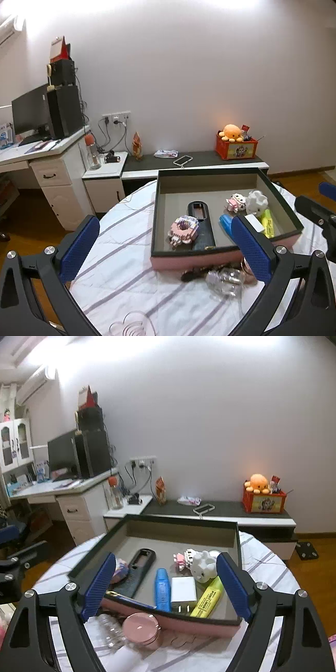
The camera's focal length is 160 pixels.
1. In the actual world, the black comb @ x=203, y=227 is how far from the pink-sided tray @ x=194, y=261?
0.084 m
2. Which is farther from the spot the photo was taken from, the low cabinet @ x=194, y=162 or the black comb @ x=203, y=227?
the low cabinet
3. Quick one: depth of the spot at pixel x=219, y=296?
0.172 m
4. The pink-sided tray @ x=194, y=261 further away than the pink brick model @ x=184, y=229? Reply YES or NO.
NO
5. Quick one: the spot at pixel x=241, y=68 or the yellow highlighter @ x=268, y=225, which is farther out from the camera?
the spot at pixel x=241, y=68
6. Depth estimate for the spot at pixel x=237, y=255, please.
0.206 m
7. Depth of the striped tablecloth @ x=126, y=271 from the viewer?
0.218 m
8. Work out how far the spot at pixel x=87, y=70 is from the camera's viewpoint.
0.994 m
